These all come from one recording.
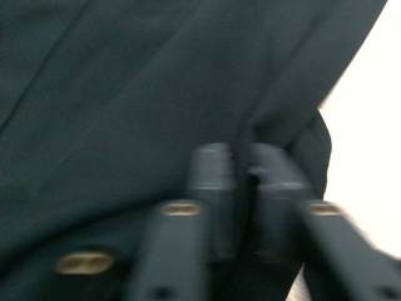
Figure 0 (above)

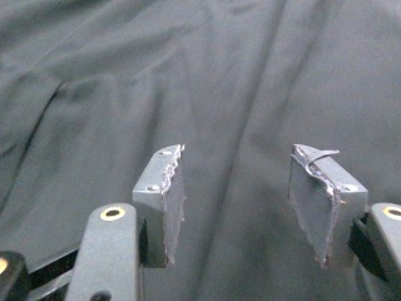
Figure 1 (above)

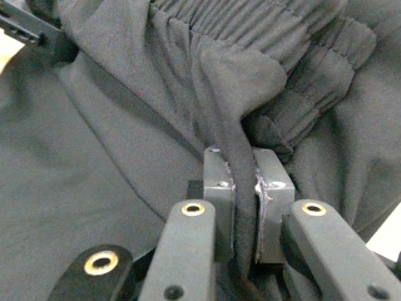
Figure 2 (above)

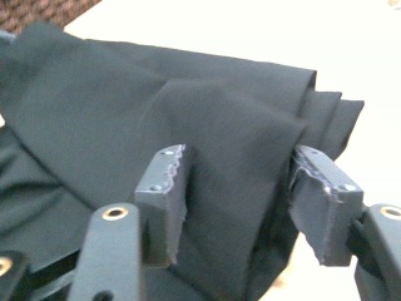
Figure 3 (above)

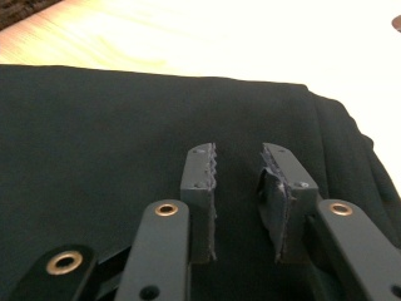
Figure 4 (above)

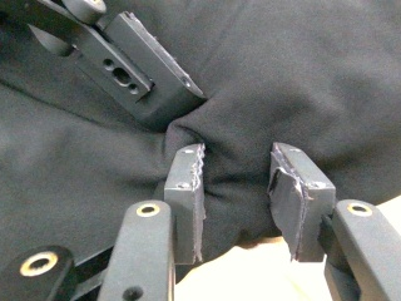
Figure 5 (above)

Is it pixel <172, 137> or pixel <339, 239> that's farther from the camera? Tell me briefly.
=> Pixel <172, 137> is further away.
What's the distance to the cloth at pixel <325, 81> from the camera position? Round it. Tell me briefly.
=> Depth: 12 cm.
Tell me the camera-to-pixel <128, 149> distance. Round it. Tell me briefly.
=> The camera is 14 cm from pixel <128, 149>.
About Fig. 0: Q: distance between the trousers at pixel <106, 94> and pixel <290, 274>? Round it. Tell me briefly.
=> They're about 11 cm apart.
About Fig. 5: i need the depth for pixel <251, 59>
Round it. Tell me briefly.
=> Maybe 13 cm.
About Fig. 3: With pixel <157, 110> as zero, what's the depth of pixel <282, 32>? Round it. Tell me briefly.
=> About 9 cm further away.
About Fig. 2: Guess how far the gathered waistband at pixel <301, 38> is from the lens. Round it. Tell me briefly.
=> 9 cm or so.
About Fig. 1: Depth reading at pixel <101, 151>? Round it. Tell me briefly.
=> Pixel <101, 151> sits about 21 cm away.
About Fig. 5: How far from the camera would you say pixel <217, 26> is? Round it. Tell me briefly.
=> I'd say 14 cm.
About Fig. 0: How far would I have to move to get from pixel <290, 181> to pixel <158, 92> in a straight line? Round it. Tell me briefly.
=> Roughly 8 cm in a straight line.
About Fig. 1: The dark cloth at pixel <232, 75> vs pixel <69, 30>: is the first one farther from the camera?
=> No
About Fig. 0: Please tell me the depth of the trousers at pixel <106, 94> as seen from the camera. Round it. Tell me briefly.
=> Maybe 14 cm.
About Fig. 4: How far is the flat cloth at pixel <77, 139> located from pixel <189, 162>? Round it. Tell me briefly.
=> That's roughly 10 cm.
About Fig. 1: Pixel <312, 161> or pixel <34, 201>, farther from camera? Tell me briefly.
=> Pixel <34, 201> lies farther out.
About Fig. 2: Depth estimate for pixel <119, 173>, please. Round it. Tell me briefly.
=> I'd say 15 cm.
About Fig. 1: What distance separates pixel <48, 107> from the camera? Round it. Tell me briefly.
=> I'd estimate 24 cm.
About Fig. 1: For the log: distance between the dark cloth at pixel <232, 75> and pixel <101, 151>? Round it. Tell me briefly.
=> Straight line: 12 cm.
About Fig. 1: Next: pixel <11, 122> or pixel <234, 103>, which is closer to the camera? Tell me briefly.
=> Pixel <234, 103> is nearer.
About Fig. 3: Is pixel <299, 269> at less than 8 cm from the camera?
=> No
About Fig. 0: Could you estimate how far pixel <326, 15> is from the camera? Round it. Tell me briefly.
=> It's about 16 cm away.
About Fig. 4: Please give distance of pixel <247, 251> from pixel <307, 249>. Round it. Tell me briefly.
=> It's about 3 cm.
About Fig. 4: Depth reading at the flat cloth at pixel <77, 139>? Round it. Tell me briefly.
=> Close to 17 cm.
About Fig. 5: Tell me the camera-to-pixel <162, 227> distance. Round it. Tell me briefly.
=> It's about 6 cm away.
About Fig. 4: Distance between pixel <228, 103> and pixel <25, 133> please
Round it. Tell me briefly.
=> Estimated: 13 cm.
